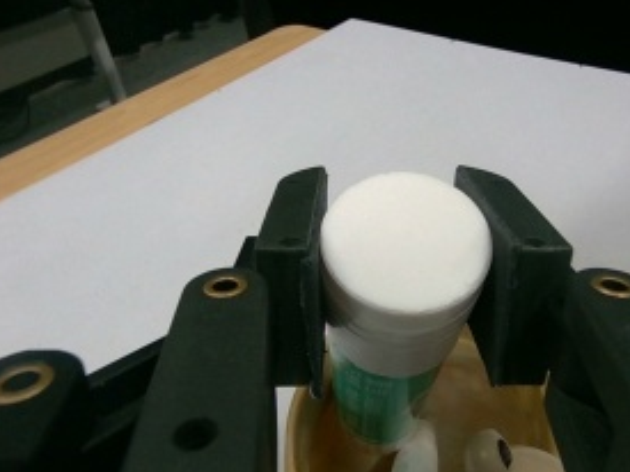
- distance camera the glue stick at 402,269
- 0.085 m.
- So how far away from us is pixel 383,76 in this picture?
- 0.428 m.
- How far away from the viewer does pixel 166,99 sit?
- 0.474 m.
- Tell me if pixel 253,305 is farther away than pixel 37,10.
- No.
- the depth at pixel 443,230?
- 0.089 m.
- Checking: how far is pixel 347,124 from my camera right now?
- 0.375 m.
